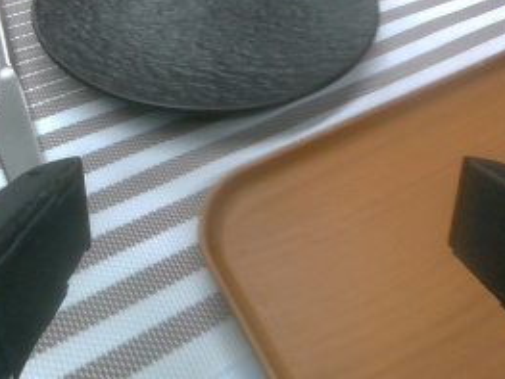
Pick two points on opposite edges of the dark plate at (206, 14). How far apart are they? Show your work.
True size ≈ 20.0 cm
Edge pixels: (33, 14), (377, 14)
Size in the image = 377 - 33 = 344 px
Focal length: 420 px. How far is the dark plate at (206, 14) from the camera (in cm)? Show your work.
Distance from the camera = focal length · true size / size in the image = 420 · 20.0 / 344 = 24.4 cm
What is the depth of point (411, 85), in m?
0.243
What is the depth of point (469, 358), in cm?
15.1
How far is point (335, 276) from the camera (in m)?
0.168
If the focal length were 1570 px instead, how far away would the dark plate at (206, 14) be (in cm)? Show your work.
Distance from the camera = focal length · true size / size in the image = 1570 · 20.0 / 344 = 91.3 cm
